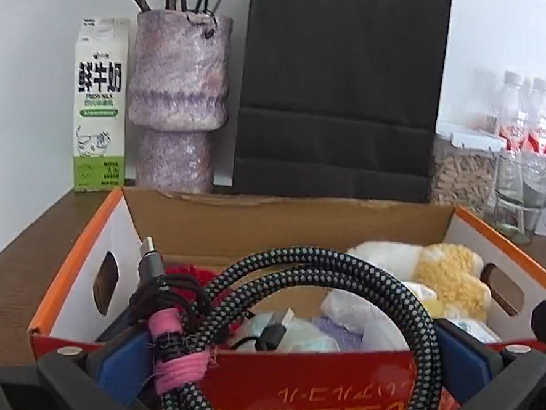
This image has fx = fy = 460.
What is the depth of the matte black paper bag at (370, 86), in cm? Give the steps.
Real size ≈ 24.7 cm
Edge pixels: (242, 72), (440, 94)
Apparent size = √((440 − 242)² + (94 − 72)²) = 199 px
Distance from the camera = focal length × real size / apparent size = 460 × 24.7 / 199 = 57.1 cm
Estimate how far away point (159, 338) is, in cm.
13.1
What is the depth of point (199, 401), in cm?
12.4
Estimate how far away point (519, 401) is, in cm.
7.3
